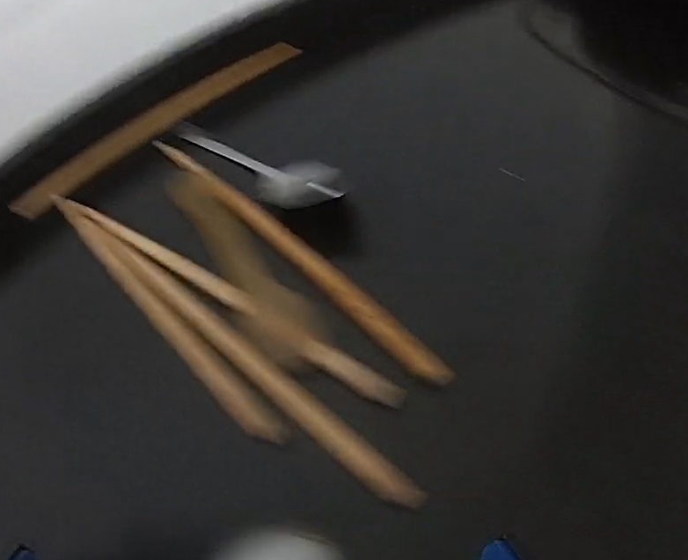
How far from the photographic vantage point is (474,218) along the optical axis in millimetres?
254

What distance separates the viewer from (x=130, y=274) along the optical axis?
281 mm

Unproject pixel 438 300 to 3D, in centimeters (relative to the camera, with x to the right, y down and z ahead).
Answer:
(4.0, 0.8, 22.7)

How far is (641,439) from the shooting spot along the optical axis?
0.173 meters

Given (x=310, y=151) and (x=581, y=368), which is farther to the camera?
(x=310, y=151)

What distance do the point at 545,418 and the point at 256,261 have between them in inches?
5.94

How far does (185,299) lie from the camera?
253 millimetres

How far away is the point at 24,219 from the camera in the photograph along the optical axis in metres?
0.335

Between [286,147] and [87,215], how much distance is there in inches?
5.26

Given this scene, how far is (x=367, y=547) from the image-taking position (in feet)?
0.560

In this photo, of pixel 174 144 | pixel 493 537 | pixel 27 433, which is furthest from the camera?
pixel 174 144

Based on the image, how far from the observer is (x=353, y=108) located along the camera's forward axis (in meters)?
0.336

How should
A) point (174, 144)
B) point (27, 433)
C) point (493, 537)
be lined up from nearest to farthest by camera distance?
point (493, 537) → point (27, 433) → point (174, 144)

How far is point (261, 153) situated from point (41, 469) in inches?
8.54

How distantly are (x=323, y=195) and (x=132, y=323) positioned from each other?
11.8 centimetres

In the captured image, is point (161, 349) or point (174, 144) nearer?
point (161, 349)

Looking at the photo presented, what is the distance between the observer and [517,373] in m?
0.198

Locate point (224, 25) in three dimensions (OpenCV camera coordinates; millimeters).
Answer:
(-80, -196, 372)

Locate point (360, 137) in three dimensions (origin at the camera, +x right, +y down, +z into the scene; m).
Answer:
(0.011, -0.084, 0.314)

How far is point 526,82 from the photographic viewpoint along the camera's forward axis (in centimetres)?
33.0

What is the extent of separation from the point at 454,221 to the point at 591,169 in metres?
0.087

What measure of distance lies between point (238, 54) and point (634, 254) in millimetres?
307
